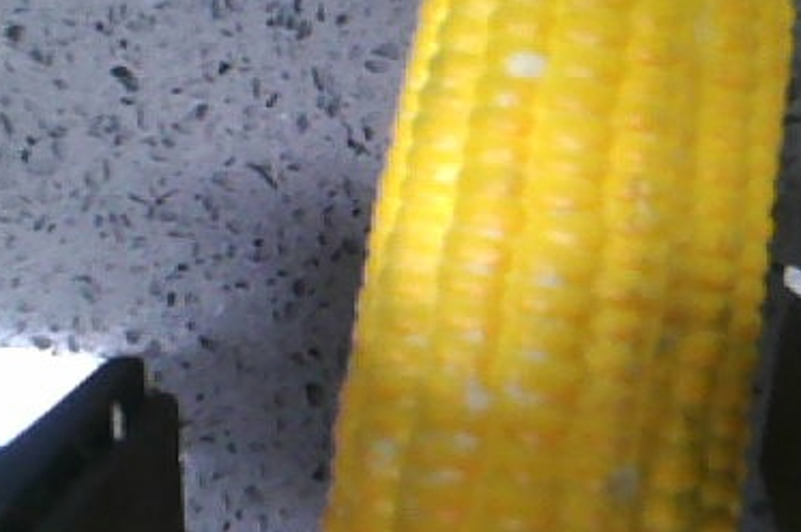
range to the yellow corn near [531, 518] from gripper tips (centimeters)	1.1
